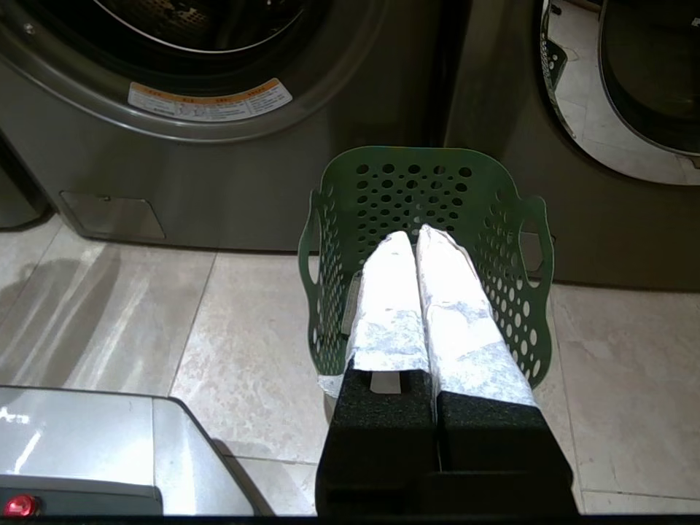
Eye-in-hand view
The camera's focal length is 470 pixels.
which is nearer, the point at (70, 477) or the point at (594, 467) the point at (70, 477)
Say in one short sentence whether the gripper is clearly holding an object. No, the gripper's wrapped fingers are not clearly holding any object.
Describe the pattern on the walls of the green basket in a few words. Rows of round and oval holes
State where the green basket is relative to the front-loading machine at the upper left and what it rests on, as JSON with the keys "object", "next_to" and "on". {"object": "green basket", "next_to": "front-loading machine", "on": "tiled floor"}
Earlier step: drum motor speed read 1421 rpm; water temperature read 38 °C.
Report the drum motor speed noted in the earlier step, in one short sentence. The drum motor speed was 1421 rpm.
